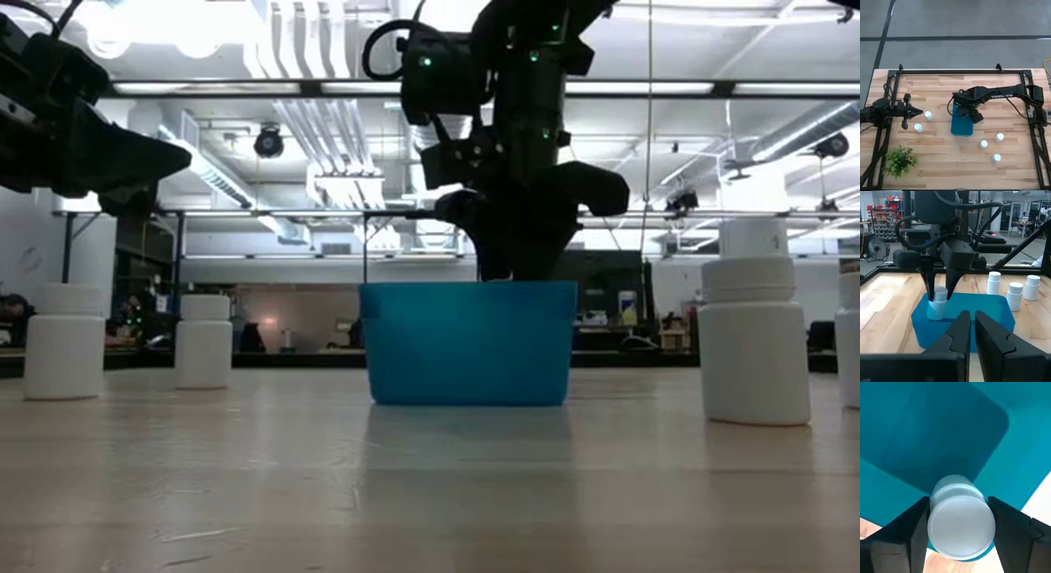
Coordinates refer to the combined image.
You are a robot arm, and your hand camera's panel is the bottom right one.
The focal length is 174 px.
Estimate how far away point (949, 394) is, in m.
0.15
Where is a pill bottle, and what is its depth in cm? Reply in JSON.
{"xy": [961, 521], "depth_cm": 8.6}
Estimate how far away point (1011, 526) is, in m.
0.08
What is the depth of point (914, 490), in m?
0.17
